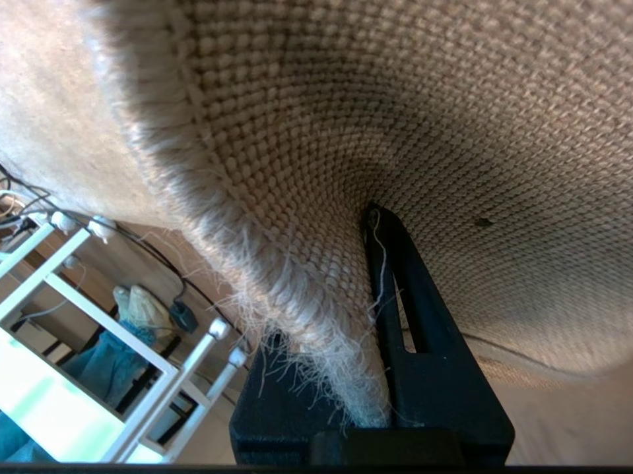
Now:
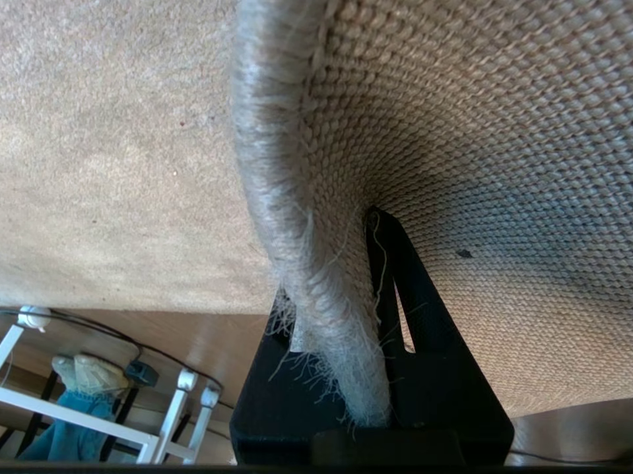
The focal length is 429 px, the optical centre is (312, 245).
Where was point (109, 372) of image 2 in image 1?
[157, 310]
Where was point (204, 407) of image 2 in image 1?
[231, 364]
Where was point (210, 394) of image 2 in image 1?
[239, 354]
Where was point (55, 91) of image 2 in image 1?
out of view
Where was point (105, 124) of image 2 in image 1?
out of view
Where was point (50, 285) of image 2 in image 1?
[117, 191]
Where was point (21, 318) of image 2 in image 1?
[91, 224]
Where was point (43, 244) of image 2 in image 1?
[114, 138]
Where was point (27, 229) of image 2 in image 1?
[102, 117]
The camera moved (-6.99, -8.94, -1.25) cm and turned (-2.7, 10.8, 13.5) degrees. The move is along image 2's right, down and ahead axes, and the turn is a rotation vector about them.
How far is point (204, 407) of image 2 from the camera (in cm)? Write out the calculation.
In image 1: (231, 364)
Lens distortion: small
Corrected for the turn = (231, 364) rotated by (2.7, -10.8, -13.5) degrees = (175, 374)
Parallax in y = 374 - 407 = -33 px
Pixels from centre = 374 - 245 = 129 px
Depth = (focal length · move down - pixels from centre · move ahead) / parallax = (429 · (-8.94) - 129 · (-1.25)) / (-33) = (-3835.26 - (-161.25)) / (-33) = -3674.01 / (-33) = 111.3 cm
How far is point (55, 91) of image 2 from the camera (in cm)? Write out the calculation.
In image 1: out of view, so can't triangulate
Estimated depth ≈ 27.3 cm
